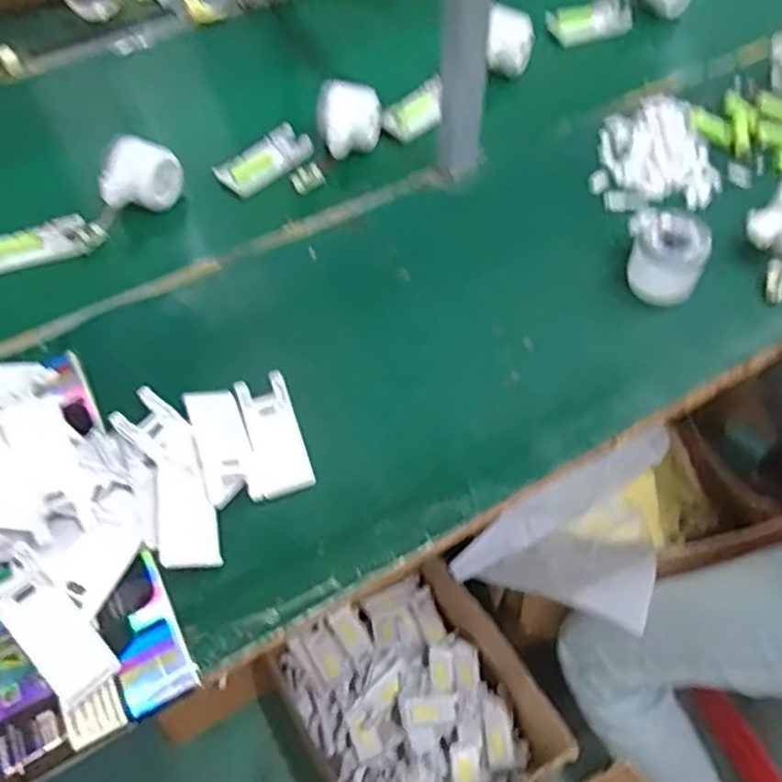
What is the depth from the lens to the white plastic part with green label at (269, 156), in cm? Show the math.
Opposite edges: (224, 186), (306, 134)
True size across the line of sight ≈ 10.4 cm
Apparent size = sqrt((306 - 224)^2 + (186 - 134)^2) = 97 px
Focal length ≈ 730 px
Depth = focal length * true size / apparent size = 730 * 10.4 / 97 = 78.3 cm
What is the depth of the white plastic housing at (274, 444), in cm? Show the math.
Opposite edges: (240, 381), (277, 498)
True size across the line of sight ≈ 9.5 cm
Apparent size = sqrt((277 - 240)^2 + (498 - 381)^2) = 123 px
Depth = focal length * true size / apparent size = 730 * 9.5 / 123 = 56.4 cm
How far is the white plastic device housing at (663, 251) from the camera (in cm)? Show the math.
Opposite edges: (667, 209), (667, 307)
True size across the line of sight ≈ 8.6 cm
Apparent size = 307 - 209 = 98 px
Depth = focal length * true size / apparent size = 730 * 8.6 / 98 = 64.1 cm
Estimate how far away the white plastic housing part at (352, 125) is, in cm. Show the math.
Opposite edges: (341, 80), (341, 160)
True size across the line of sight ≈ 8.4 cm
Apparent size = 160 - 80 = 80 px
Depth = focal length * true size / apparent size = 730 * 8.4 / 80 = 76.7 cm
